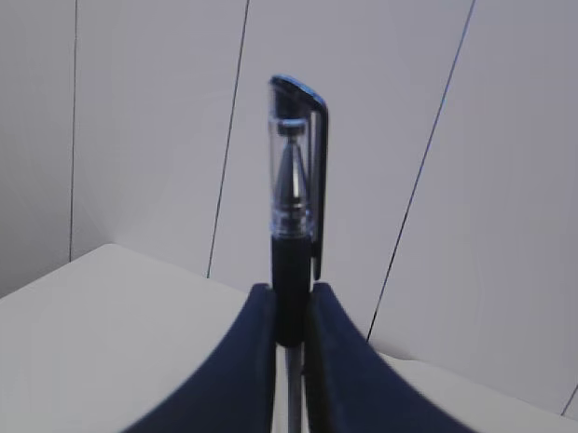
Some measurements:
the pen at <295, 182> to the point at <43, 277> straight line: 107 cm
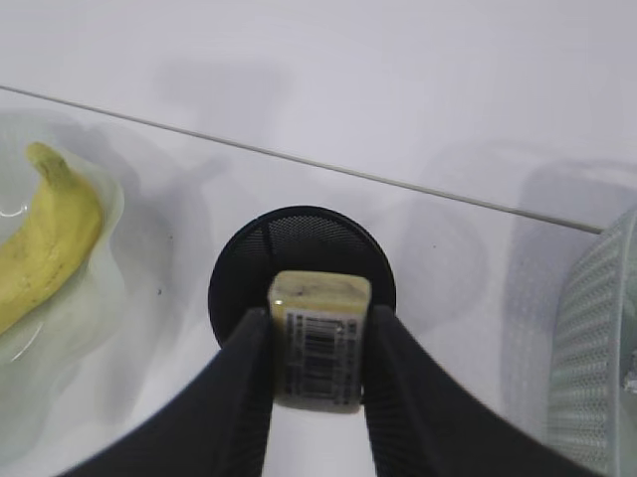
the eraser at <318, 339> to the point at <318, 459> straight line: 21 cm
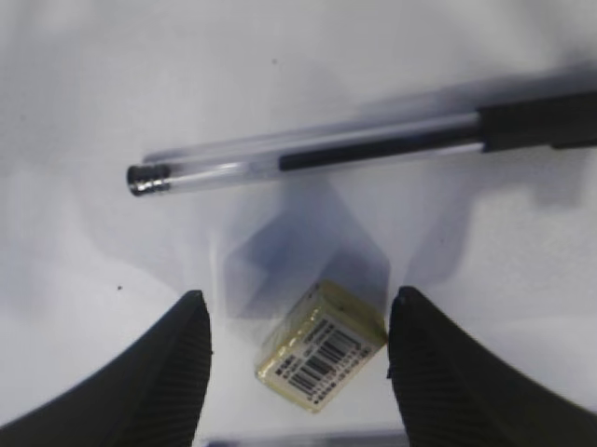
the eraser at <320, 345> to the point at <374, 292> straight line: 2 cm
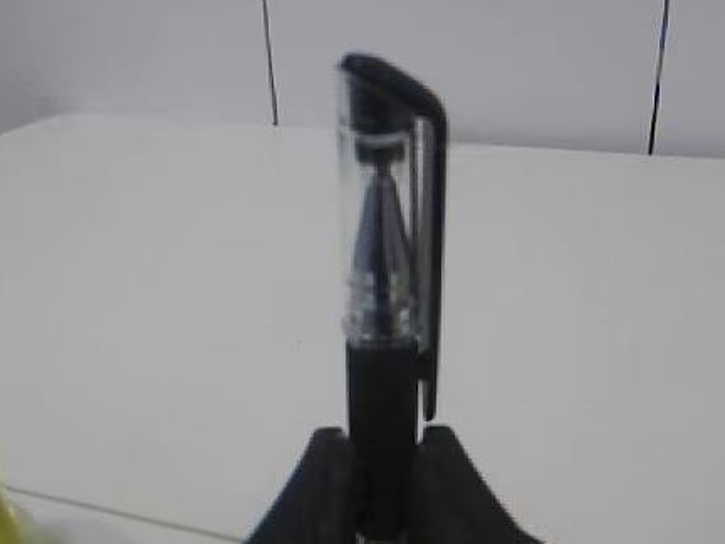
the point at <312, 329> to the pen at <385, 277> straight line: 39 cm
